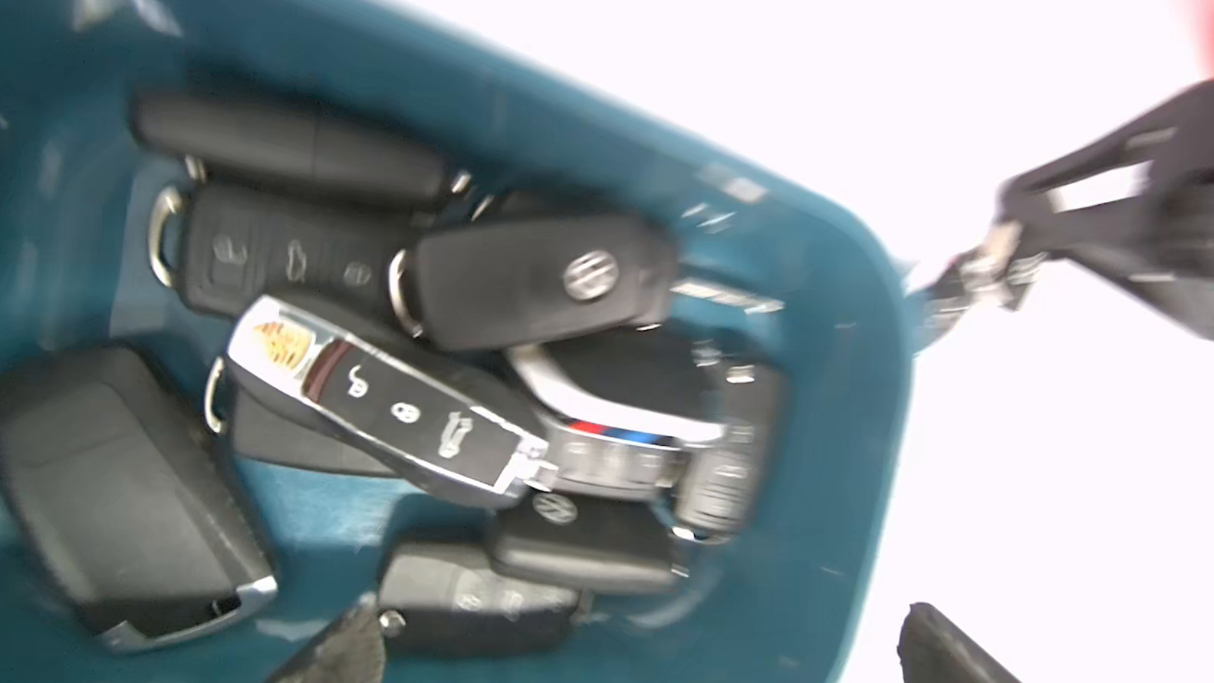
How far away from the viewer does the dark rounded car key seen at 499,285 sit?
13.4 cm
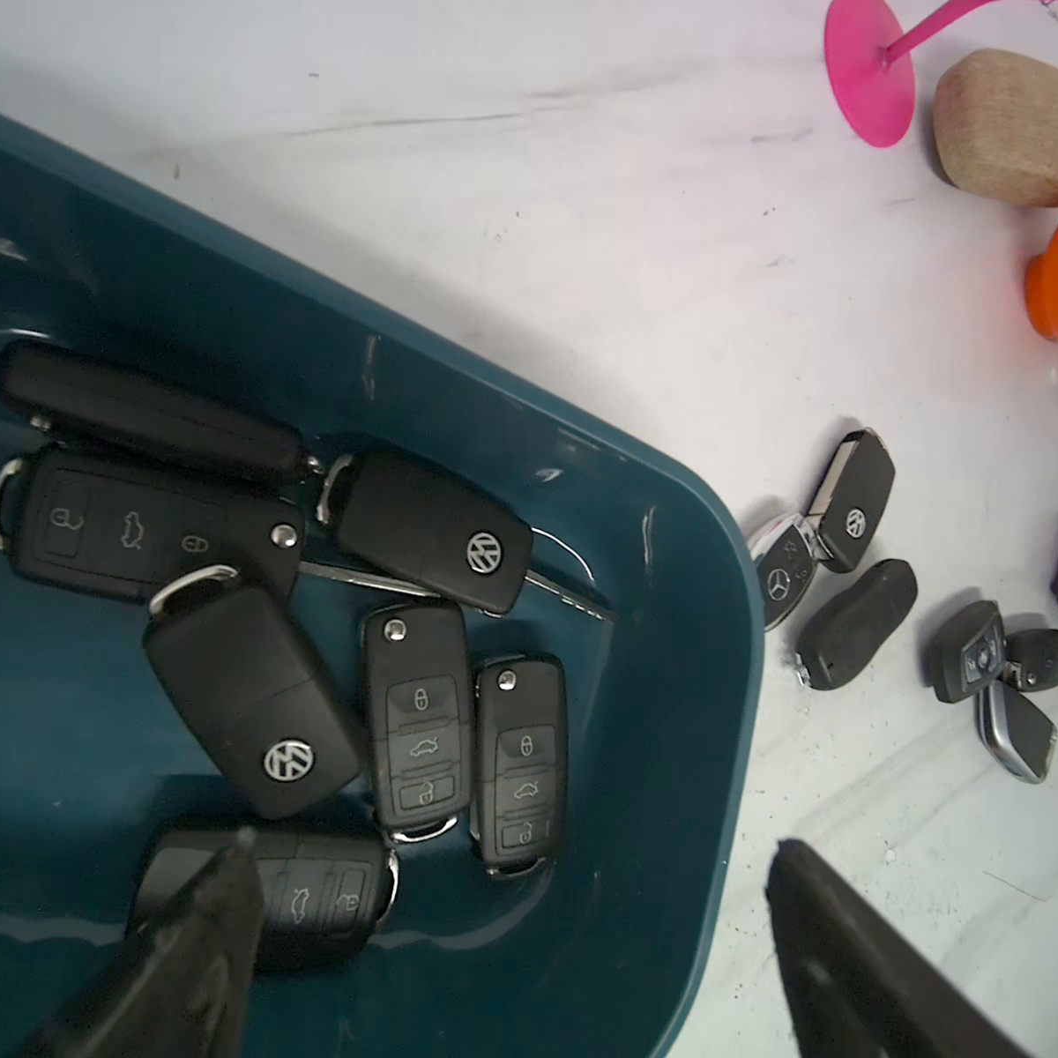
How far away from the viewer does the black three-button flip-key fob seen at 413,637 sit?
17.1 cm
